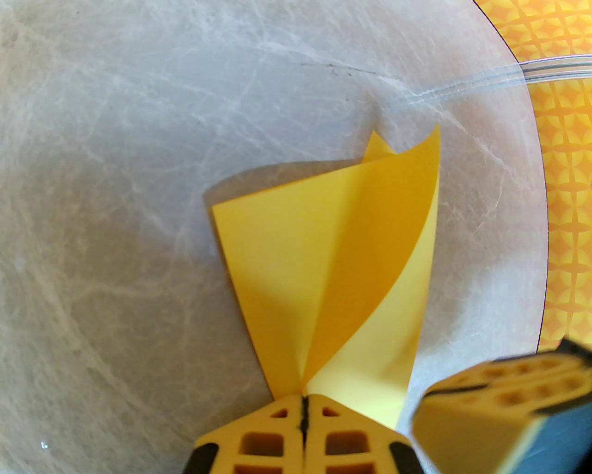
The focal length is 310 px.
[request] How far away does point (226, 384) sit from the point where this was shot?
[reply] 3.1 inches.
[request] So how far away from us is point (385, 26) in this picture?
[reply] 4.6 inches.
[request] Need to know if point (423, 217) is further from the camera than point (187, 29). True or false?
[reply] True.
[request] What is the Euclidean distance between point (423, 217) and point (385, 26)?
[reply] 4.0 inches.
[request] How far away does point (379, 176) sit from the point where this was shot?
[reply] 3.9 inches.
[request] Assess if point (130, 69) is at a larger distance from the camera than point (286, 202). True or false?
[reply] False.
[request] How distant is point (187, 29) from point (379, 176)?
[reply] 3.0 inches.
